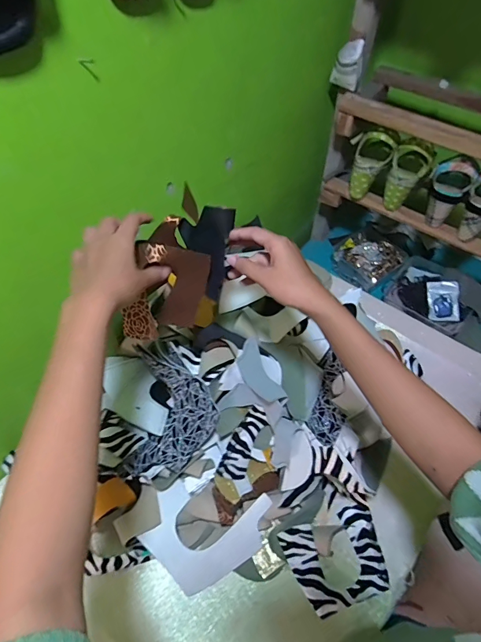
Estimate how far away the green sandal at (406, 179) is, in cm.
85.1
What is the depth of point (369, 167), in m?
0.837
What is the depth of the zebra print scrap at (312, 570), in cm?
58.7
